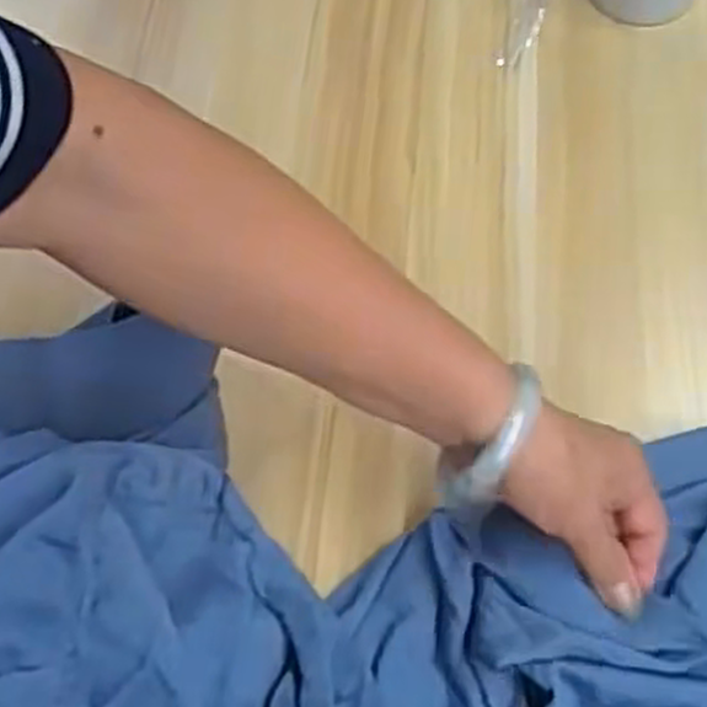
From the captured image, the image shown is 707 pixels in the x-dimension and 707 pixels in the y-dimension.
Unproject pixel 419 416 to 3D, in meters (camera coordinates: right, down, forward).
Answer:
(0.030, 0.026, 0.427)

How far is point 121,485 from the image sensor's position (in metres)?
0.461

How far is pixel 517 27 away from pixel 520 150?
0.317ft

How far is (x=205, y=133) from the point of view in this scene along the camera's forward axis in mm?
376

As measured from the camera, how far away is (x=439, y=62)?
0.632m

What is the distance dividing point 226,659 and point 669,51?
473 mm

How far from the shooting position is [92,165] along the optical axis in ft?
1.164

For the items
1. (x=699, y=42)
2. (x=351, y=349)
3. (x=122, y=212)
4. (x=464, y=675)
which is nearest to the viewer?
(x=122, y=212)

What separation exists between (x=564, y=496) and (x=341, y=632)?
5.32 inches

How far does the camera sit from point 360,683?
47.7 cm

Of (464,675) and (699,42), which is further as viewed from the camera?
(699,42)

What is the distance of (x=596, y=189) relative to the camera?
0.655 metres

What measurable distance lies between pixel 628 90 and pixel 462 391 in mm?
335

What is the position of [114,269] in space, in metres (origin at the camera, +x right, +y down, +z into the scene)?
(-0.091, -0.034, 0.392)

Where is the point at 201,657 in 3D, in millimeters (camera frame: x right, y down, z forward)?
(-62, 126, 447)

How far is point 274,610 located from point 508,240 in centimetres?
26.0

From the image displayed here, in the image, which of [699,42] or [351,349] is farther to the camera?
[699,42]

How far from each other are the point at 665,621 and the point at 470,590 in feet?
0.305

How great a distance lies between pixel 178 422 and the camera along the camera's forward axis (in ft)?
1.726

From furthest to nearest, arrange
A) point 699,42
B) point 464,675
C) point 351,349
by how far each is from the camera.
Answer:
point 699,42, point 464,675, point 351,349

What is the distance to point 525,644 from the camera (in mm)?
458

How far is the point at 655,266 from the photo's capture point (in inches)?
25.50

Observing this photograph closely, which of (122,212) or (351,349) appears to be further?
(351,349)
